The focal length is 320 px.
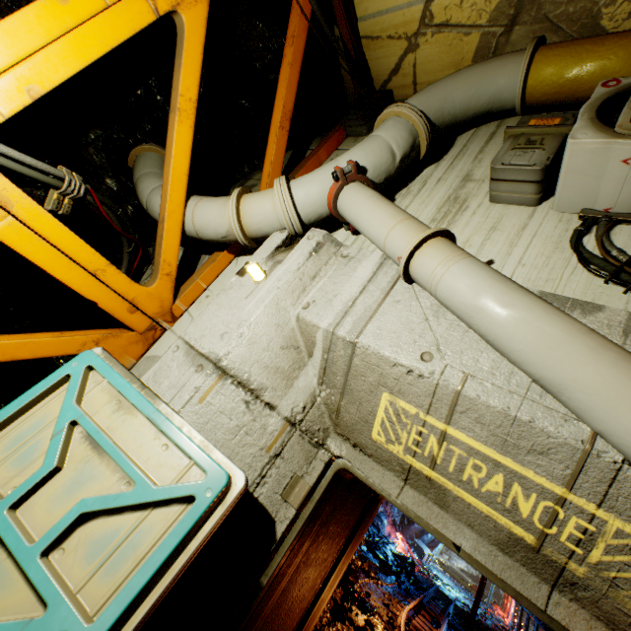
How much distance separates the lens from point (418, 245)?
86.3 inches

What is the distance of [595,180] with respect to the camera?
2326 mm

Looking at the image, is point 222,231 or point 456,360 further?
point 222,231

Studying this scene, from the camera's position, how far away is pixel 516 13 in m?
3.36

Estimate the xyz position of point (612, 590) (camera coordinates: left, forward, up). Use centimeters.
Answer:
(-139, 148, -129)

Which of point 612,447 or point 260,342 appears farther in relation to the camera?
point 260,342

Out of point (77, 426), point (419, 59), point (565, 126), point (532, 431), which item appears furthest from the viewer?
point (419, 59)

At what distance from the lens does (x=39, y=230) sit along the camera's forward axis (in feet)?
8.60

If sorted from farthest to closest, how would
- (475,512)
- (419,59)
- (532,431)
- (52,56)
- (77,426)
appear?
(419,59) → (52,56) → (77,426) → (475,512) → (532,431)

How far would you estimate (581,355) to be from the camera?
1.42m

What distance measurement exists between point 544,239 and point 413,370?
165 centimetres

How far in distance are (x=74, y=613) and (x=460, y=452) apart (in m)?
2.15

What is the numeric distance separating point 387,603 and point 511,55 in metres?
11.3

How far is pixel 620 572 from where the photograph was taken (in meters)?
1.46

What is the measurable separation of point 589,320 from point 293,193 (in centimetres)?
253

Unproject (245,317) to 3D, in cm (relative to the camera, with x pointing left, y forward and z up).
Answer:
(61, 272, -2)

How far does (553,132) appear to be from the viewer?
2.68 m

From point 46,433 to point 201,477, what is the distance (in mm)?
1083

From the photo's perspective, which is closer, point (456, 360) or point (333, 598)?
point (456, 360)

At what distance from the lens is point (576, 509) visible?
154 centimetres

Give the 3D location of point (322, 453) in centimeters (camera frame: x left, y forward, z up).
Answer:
(-6, 249, -108)

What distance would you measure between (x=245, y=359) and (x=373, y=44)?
15.6 ft

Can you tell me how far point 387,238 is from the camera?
8.05 feet
